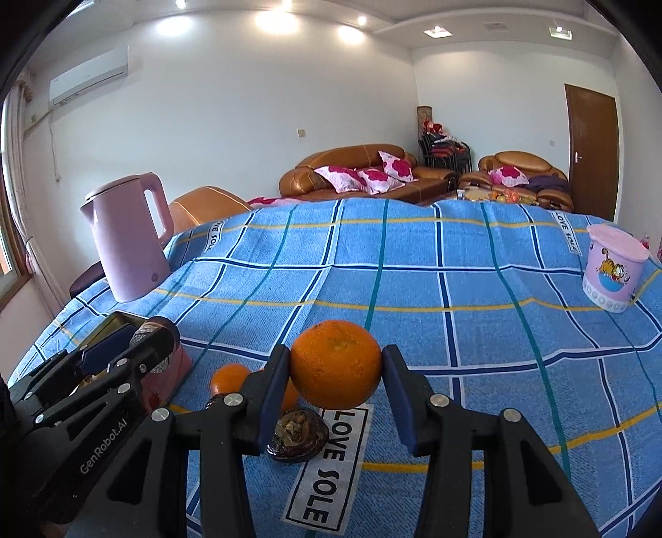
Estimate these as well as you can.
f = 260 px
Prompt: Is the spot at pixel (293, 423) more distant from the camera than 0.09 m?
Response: yep

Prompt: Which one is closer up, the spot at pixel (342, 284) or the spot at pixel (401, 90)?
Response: the spot at pixel (342, 284)

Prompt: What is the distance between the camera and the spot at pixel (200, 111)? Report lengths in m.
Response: 1.64 m

